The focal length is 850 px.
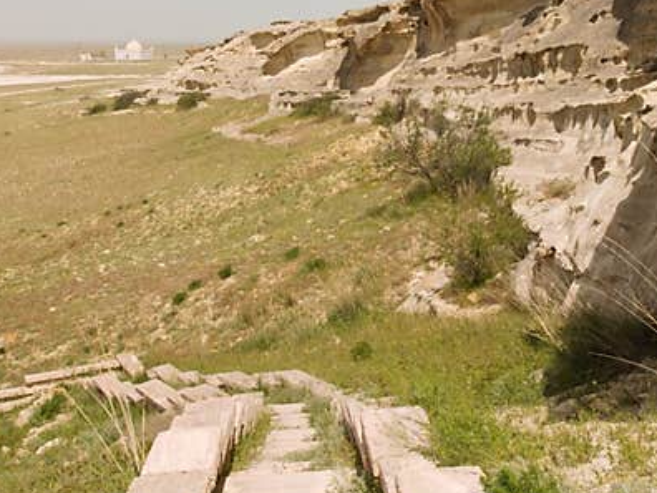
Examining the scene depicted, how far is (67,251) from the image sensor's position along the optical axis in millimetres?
19566

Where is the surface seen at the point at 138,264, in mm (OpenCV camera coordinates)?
(-3620, 305, 16861)

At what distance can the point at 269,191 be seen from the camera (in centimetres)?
2008

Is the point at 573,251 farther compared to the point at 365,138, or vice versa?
the point at 365,138

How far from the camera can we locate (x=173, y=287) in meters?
14.7

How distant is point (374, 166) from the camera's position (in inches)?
746

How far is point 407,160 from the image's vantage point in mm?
15985

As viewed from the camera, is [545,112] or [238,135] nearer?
[545,112]

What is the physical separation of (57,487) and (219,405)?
1102 mm

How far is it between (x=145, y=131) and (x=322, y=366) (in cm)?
2842

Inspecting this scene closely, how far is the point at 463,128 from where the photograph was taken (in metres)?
16.6

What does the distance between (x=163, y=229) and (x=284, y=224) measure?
3801mm

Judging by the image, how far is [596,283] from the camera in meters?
7.10

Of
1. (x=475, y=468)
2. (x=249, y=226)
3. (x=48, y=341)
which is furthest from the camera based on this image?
(x=249, y=226)

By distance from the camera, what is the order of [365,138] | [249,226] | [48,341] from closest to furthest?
[48,341]
[249,226]
[365,138]

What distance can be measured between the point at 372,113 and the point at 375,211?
1243 centimetres

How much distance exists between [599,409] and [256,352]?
6.12 meters

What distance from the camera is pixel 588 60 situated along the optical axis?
53.8 feet

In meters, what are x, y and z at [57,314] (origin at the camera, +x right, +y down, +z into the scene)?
(-4.57, 1.11, 15.10)

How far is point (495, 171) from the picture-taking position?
48.1 feet

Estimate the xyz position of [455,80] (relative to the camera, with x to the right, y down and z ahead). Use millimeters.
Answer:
(3536, -4614, 23011)

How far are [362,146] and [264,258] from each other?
777 centimetres
